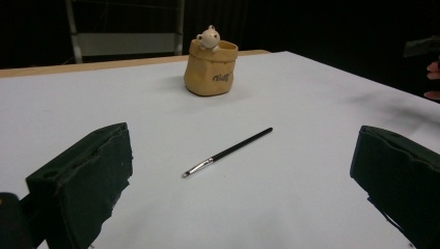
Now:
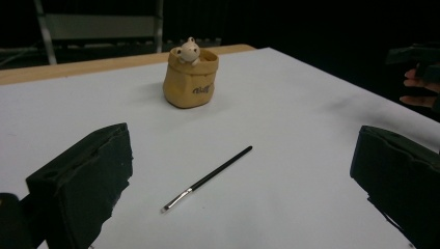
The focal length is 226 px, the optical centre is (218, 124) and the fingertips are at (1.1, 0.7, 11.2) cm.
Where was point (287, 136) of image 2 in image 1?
[307, 122]
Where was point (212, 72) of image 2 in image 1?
[231, 60]
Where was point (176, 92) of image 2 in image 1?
[197, 80]
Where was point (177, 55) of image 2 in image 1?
[198, 42]
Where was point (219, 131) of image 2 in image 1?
[239, 115]
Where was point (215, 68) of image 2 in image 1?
[234, 57]
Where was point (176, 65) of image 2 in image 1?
[197, 53]
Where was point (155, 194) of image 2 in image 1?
[176, 162]
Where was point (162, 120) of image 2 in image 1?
[182, 105]
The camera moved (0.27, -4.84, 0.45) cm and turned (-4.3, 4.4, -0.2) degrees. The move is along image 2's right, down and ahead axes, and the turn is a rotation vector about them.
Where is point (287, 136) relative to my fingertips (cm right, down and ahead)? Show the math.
Match in image 1: (307, 122)
Lens distortion: small
Without the rotation = (307, 122) rotated by (4.3, -4.4, 0.2) degrees = (288, 106)
Disparity in y = 106 - 136 = -30 px
Pixels from centre = 106 - 124 = -18 px
Depth = (focal length * move down - pixels from centre * move ahead) / disparity = (226 * (-4.84) - (-18) * 0.45) / (-30) = (-1093.84 - (-8.1)) / (-30) = -1085.74 / (-30) = 36.2 cm
Right of the camera = (x - centre x) * depth / focal length = (287 - 218) * 36.2 / 226 = 11.1 cm
Down from the camera = (y - centre y) * depth / focal length = (136 - 124) * 36.2 / 226 = 1.9 cm
From the fingertips = (right, down, depth) - fingertips = (11.1, 1.9, 36.2) - (1.1, 0.7, 11.2) = (10.0, 1.2, 25.0) cm
Between the fingers? no
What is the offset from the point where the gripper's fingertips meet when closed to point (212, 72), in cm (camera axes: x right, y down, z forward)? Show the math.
Match in image 1: (231, 60)
Lens distortion: small
Without the rotation = (231, 60) rotated by (4.3, -4.4, 0.2) degrees = (214, 41)
Disparity in y = 41 - 72 = -31 px
Pixels from centre = 41 - 124 = -83 px
Depth = (focal length * move down - pixels from centre * move ahead) / disparity = (226 * (-4.84) - (-83) * 0.45) / (-31) = (-1093.84 - (-37.35)) / (-31) = -1056.49 / (-31) = 34.1 cm
Right of the camera = (x - centre x) * depth / focal length = (212 - 218) * 34.1 / 226 = -0.9 cm
Down from the camera = (y - centre y) * depth / focal length = (72 - 124) * 34.1 / 226 = -7.8 cm
From the fingertips = (right, down, depth) - fingertips = (-0.9, -7.8, 34.1) - (1.1, 0.7, 11.2) = (-2.0, -8.5, 22.9) cm
Between the fingers? no
